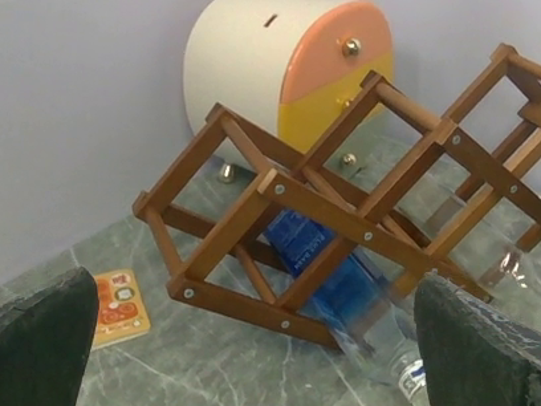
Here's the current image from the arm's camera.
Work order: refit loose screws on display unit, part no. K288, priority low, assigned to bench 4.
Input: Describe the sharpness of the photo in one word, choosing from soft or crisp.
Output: Soft
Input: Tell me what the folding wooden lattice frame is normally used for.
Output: Holding wine bottles
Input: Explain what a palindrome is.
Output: A palindrome is a word or phrase that reads the same forwards and backwards.
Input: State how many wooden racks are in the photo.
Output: There is one wooden rack.
Input: Now find how far point (x=1, y=316) is from the wine rack at (x=267, y=178). Round it. Spell it out.
Output: Twelve inches
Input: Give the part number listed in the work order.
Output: K288
